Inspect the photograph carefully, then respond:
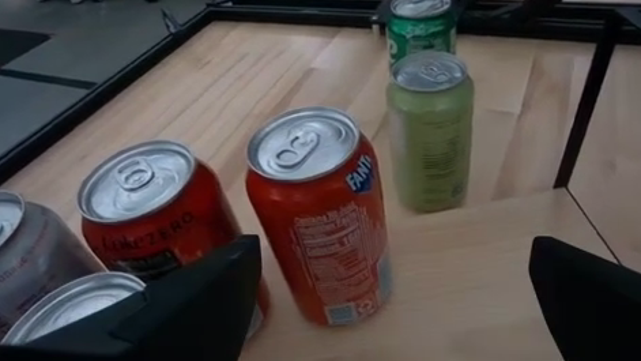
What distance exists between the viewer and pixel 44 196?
502 millimetres

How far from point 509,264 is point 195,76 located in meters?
0.51

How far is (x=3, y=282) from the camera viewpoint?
19.9cm

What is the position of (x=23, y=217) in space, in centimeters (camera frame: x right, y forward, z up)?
(-13.4, 21.1, -1.7)

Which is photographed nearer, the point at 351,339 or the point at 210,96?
the point at 351,339

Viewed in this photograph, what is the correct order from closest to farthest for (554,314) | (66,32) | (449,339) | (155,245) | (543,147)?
(554,314) → (155,245) → (449,339) → (543,147) → (66,32)

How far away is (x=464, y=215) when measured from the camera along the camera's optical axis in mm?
317

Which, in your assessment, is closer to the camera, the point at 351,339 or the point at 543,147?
the point at 351,339

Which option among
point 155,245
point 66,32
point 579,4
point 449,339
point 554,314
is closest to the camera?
point 554,314

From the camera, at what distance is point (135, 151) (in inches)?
9.01

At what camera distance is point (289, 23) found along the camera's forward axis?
0.72 meters

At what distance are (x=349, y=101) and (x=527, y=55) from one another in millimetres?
233

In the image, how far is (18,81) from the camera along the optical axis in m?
2.79

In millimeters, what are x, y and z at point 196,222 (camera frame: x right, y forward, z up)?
(-56, 208, -19)

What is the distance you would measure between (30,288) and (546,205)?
0.31m

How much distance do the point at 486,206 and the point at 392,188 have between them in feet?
0.35

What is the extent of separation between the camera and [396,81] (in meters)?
0.32

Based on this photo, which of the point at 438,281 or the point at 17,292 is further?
the point at 438,281

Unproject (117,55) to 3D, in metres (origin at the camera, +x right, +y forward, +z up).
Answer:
(-1.241, 2.820, 0.770)

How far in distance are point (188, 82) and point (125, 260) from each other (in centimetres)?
47.5

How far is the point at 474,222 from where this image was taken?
0.31 metres

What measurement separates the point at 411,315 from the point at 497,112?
28.0 centimetres

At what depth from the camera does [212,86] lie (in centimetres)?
61.1
